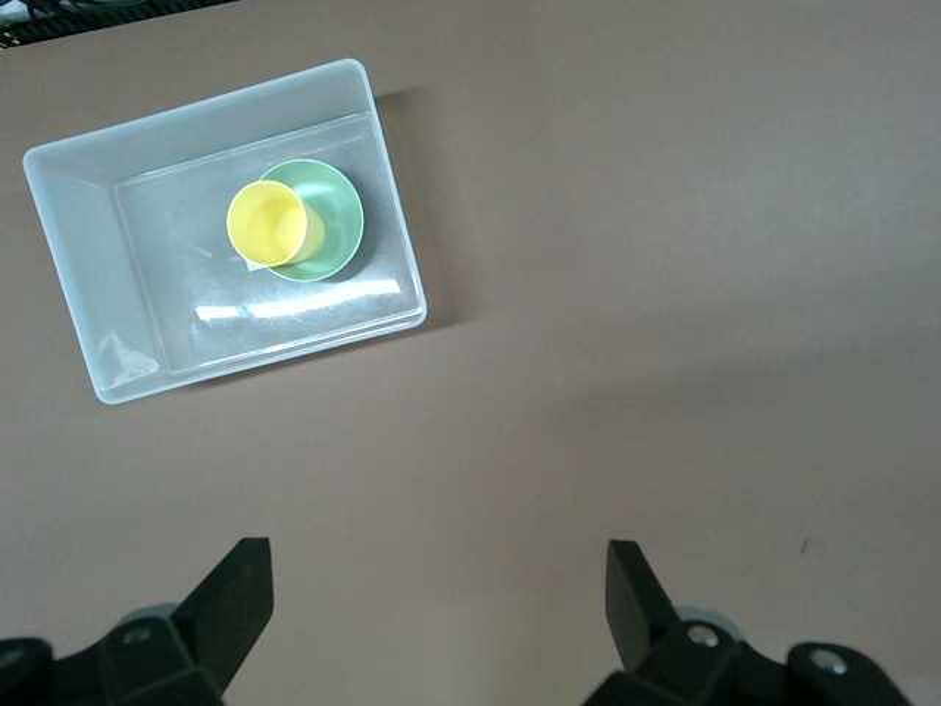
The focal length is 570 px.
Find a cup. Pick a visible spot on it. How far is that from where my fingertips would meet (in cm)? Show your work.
Where the fingertips would meet: pixel (439, 574), depth ~ 16.4 cm
Cup: pixel (266, 225), depth ~ 56.6 cm
Ahead = object depth - fingertip depth = 56.6 - 16.4 = 40.2 cm
Right of the fingertips ~ -19.7 cm
Down from the fingertips ~ -19.5 cm
Distance = sqrt(ahead**2 + right**2 + down**2) = sqrt(40.2**2 + (-19.7)**2 + (-19.5)**2) = 48.8 cm
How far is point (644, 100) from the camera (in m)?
0.587
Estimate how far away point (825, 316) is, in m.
0.603
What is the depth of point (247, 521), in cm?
63.6
